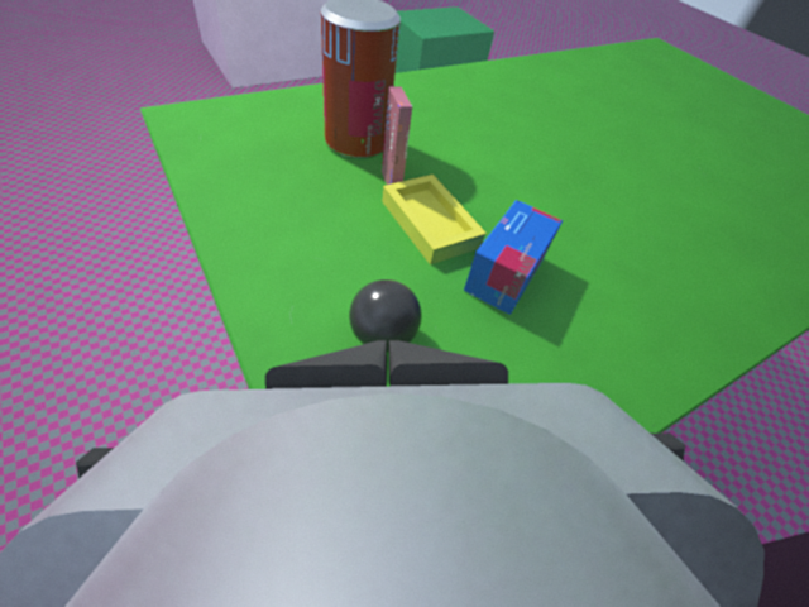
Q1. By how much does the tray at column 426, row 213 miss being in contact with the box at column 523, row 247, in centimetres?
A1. Approximately 1.0 cm

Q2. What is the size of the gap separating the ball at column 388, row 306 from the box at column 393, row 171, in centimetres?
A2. Approximately 13.7 cm

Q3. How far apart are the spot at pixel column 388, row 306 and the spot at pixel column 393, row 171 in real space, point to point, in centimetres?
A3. Approximately 17.2 cm

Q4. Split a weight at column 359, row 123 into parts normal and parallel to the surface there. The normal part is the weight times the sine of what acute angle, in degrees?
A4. Approximately 0 degrees

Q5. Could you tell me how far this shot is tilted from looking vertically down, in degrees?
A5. Approximately 40 degrees

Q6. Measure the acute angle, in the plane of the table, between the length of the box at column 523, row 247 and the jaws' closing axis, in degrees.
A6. Approximately 56 degrees

